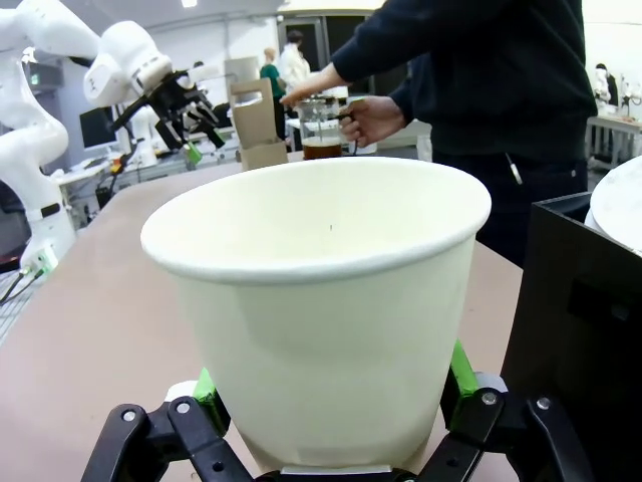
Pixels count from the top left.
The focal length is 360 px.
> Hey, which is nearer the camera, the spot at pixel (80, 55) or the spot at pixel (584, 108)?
the spot at pixel (584, 108)
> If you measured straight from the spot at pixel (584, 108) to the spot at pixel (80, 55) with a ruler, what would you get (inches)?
39.1 inches
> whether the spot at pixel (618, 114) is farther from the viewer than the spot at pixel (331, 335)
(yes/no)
yes
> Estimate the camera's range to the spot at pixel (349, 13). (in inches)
230.5 inches
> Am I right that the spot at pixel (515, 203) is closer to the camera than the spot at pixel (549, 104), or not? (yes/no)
no
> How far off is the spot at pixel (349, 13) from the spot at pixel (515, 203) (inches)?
272.5 inches
